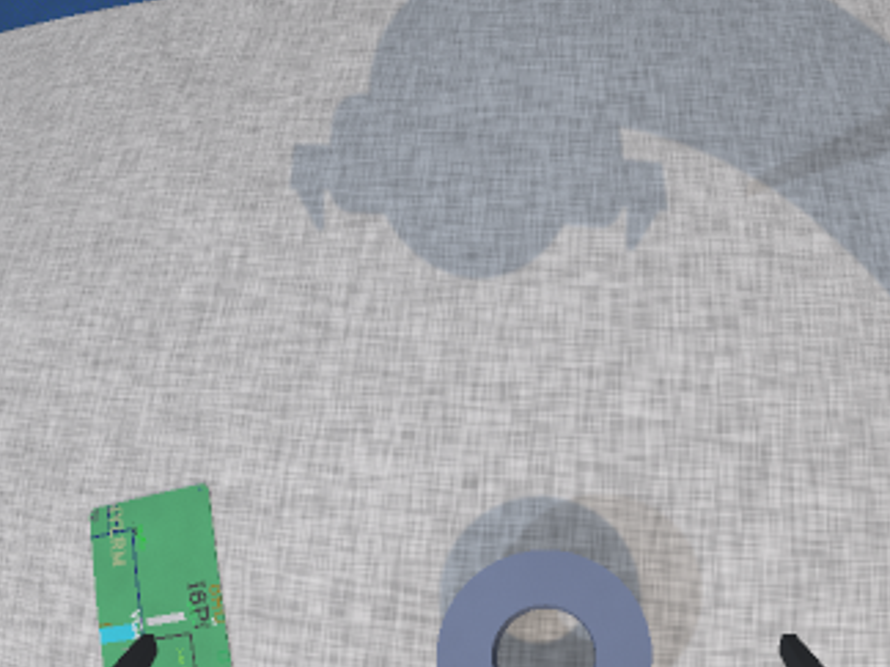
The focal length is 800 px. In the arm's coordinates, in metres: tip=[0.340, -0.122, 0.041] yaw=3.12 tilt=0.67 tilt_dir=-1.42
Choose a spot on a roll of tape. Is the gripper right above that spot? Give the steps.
Roll of tape: at (484, 624)
Going straight down, the gripper lands at: (521, 661)
Gap right in the picture ≈ -0.010 m
Gap up in the picture ≈ 0.012 m
Picture right, in the arm's axes = (cos(yaw), sin(yaw)) = (cos(3.12), sin(3.12)) = (-1.000, 0.022)
Picture up, in the arm's axes = (-sin(yaw), cos(yaw)) = (-0.022, -1.000)
Move = gap right × picture right + gap up × picture up = -0.010 × (-1.000, 0.022) + 0.012 × (-0.022, -1.000) = (0.010, -0.012) m
New position = tip + move = (0.340, -0.122) + (0.010, -0.012) = (0.350, -0.134) m
Length of the move = √(0.010² + (-0.012)²) = 0.016 m
Lined up (within 0.02 m)? 0.016 < 0.02, so yes
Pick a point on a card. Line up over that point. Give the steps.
Card: at (168, 599)
Going straight down, the gripper lands at: (521, 661)
Gap right in the picture ≈ -0.128 m
Gap up in the picture ≈ 0.019 m
Picture right, in the arm's axes = (cos(yaw), sin(yaw)) = (cos(3.12), sin(3.12)) = (-1.000, 0.022)
Picture up, in the arm's axes = (-sin(yaw), cos(yaw)) = (-0.022, -1.000)
Move = gap right × picture right + gap up × picture up = -0.128 × (-1.000, 0.022) + 0.019 × (-0.022, -1.000) = (0.128, -0.022) m
New position = tip + move = (0.340, -0.122) + (0.128, -0.022) = (0.468, -0.144) m
Length of the move = √(0.128² + (-0.022)²) = 0.130 m
Lined up before the move (within 0.02 m)? 0.130 ≥ 0.02, so no
